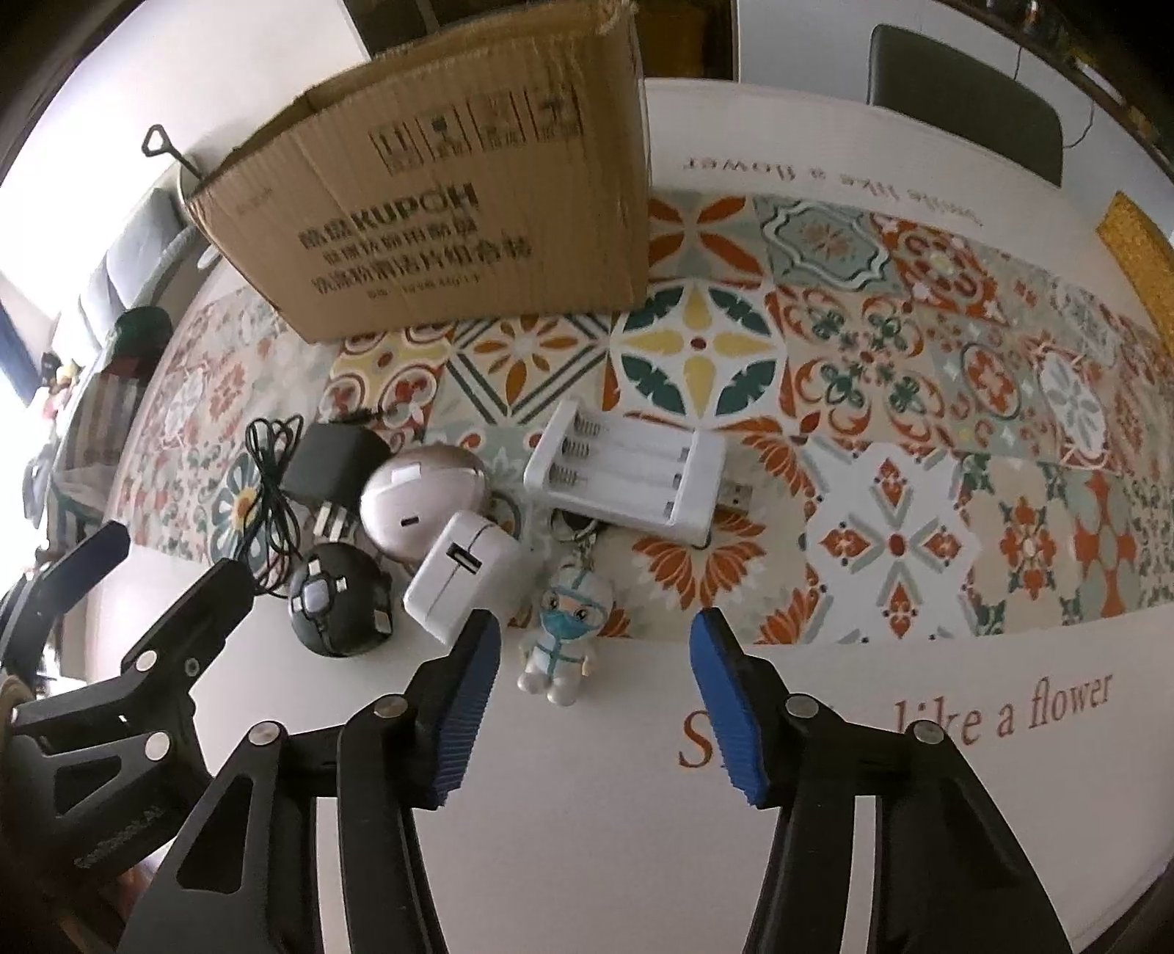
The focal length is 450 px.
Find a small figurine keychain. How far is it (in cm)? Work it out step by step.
Position in the image: (577, 604)
Endpoints: (541, 598), (604, 625)
Size in pixels = sqrt((604 - 541)^2 + (625 - 598)^2) = 69 px
Actual size: about 2.4 cm
Distance from the camera = focal length * actual size / size in pixels = 450 * 2.4 / 69 = 15.7 cm
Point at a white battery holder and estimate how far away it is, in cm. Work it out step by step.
Position in the image: (613, 468)
Endpoints: (536, 447), (718, 492)
Size in pixels = sqrt((718 - 536)^2 + (492 - 447)^2) = 187 px
Actual size: about 7.4 cm
Distance from the camera = focal length * actual size / size in pixels = 450 * 7.4 / 187 = 17.8 cm
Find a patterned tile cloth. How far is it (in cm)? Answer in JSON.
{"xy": [947, 432], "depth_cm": 17.6}
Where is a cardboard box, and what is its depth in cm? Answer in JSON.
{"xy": [467, 173], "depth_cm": 13.6}
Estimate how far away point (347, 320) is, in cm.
23.1
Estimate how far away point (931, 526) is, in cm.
16.5
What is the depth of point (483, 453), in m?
0.21
